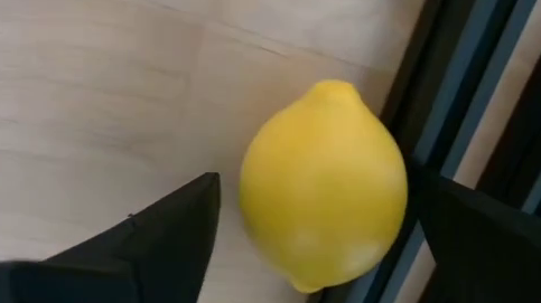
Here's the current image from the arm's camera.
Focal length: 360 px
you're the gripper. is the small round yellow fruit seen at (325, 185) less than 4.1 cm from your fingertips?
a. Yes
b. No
a
